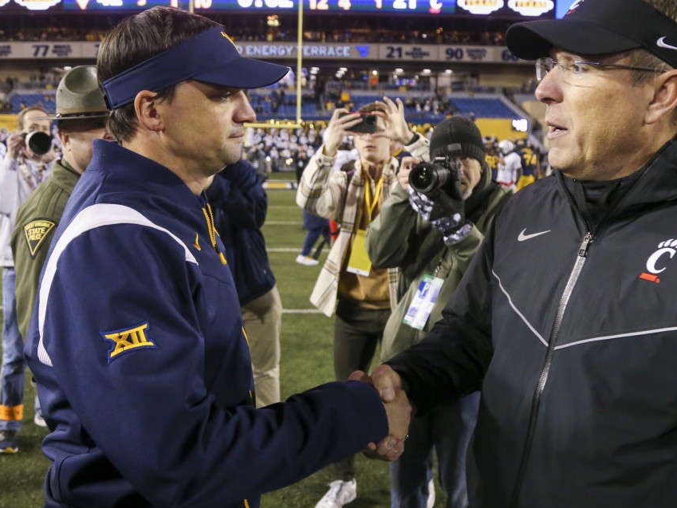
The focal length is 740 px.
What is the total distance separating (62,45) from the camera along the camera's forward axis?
52653 millimetres

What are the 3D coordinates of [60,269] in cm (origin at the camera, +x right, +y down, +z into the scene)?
(-53, 3, 142)

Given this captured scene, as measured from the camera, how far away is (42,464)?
4381mm

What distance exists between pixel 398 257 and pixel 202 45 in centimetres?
185

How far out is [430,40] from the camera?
175 feet

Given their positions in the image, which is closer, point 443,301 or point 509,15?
point 443,301

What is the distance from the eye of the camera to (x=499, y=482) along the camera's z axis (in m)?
1.61

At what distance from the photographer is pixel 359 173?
410 cm

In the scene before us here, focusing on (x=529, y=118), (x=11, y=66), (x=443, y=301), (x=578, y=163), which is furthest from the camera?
(x=11, y=66)

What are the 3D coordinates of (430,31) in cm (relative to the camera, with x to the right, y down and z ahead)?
(685, -1643, 5473)

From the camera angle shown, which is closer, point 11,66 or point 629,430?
point 629,430

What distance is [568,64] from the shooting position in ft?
5.44

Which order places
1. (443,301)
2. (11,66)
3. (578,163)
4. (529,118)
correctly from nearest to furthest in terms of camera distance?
(578,163), (443,301), (529,118), (11,66)

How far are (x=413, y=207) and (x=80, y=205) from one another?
189 cm

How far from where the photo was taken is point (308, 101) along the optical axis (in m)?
47.5

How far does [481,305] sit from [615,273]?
49cm

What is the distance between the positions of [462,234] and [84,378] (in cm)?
184

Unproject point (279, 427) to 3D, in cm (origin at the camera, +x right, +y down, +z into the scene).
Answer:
(-12, 34, 144)

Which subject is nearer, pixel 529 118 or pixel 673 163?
pixel 673 163

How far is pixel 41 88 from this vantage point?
49.8 metres

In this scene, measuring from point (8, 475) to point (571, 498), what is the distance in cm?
371

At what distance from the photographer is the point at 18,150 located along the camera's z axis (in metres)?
5.32

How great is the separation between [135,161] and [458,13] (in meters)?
52.8
